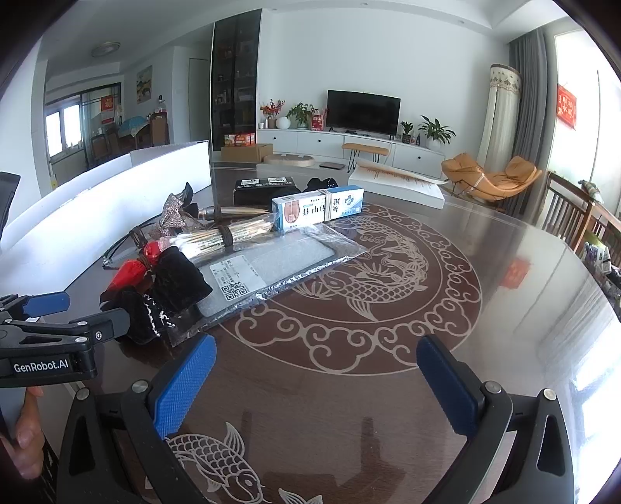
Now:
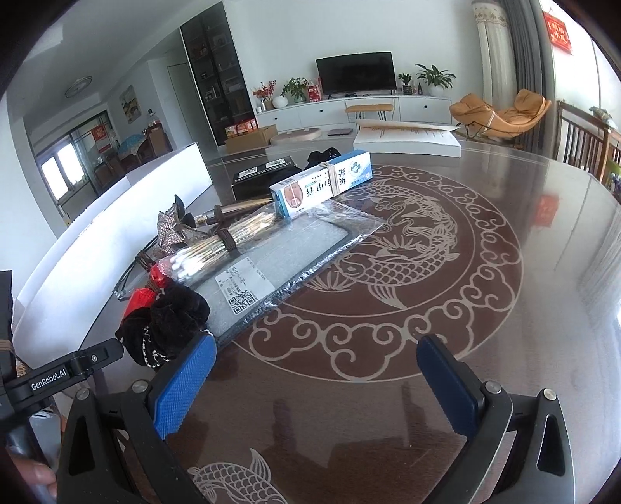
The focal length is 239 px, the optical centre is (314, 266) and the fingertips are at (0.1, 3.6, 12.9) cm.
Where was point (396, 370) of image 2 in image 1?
[365, 368]
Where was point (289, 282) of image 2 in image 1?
[279, 282]
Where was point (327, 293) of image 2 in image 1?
[311, 298]
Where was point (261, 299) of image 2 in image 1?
[252, 291]
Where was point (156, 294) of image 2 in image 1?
[146, 269]
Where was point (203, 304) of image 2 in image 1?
[203, 283]
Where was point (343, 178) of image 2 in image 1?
[336, 207]
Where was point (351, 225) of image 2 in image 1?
[338, 248]
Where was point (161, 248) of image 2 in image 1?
[160, 228]
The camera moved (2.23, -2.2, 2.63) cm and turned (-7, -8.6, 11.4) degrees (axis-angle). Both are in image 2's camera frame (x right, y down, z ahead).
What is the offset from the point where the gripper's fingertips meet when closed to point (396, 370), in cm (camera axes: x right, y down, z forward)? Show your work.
In image 1: (365, 368)
Lens distortion: too large to triangulate
Depth ≈ 13.6 cm
Right of the camera ≈ 5.2 cm
Down from the camera ≈ 6.6 cm
Offset = (right, down, depth) - fingertips = (5.2, 6.6, 13.6) - (0.1, 3.6, 12.9) = (5.1, 3.0, 0.7) cm
Between the fingers? no
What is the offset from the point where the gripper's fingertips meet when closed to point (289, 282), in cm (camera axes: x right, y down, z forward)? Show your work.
In image 1: (279, 282)
Lens distortion: small
Without the rotation = (279, 282) rotated by (7, 8.6, -11.4) degrees = (316, 256)
Parallax in x = 316 - 289 = 27 px
Pixels from centre = 316 - 314 = 2 px
Depth = (focal length × move right - pixels from centre × move ahead) / parallax = (239 × 2.23 - 2 × 2.63) / 27 = (532.97 - 5.26) / 27 = 527.71 / 27 = 19.5 cm
Right of the camera = (x - centre x) × depth / focal length = (289 - 314) × 19.5 / 239 = -2.0 cm
Down from the camera = (y - centre y) × depth / focal length = (282 - 266) × 19.5 / 239 = 1.3 cm
Offset = (right, down, depth) - fingertips = (-2.0, 1.3, 19.5) - (0.1, 3.6, 12.9) = (-2.1, -2.3, 6.6) cm
Between the fingers? no
